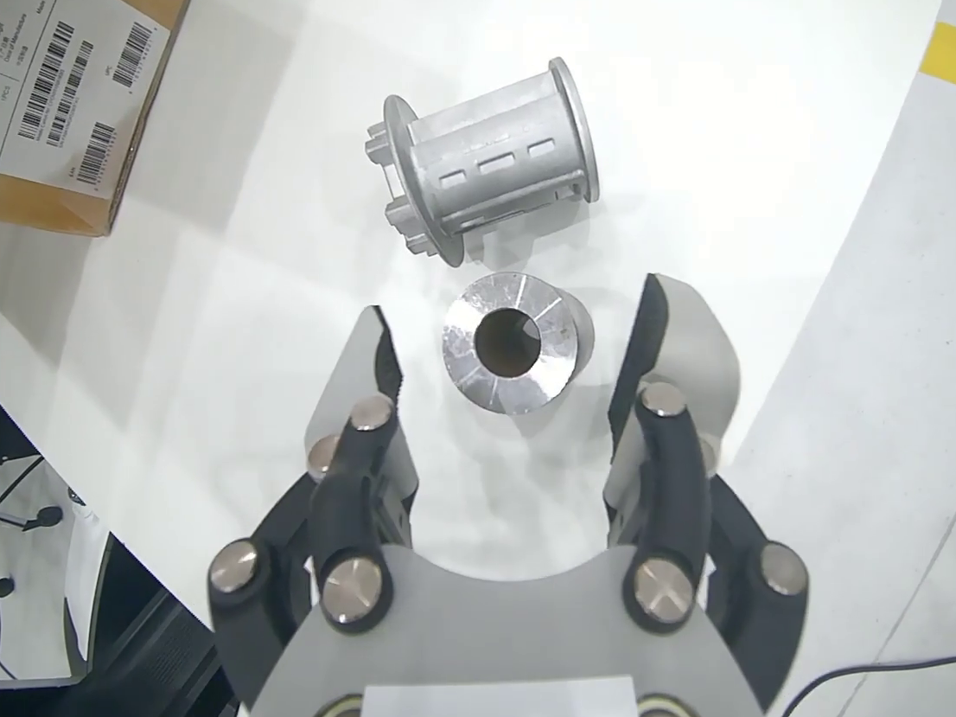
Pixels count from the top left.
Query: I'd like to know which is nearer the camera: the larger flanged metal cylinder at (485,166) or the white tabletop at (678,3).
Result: larger flanged metal cylinder
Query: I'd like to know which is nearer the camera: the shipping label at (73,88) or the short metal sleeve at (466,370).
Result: short metal sleeve
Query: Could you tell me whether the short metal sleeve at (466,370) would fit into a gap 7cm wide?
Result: yep
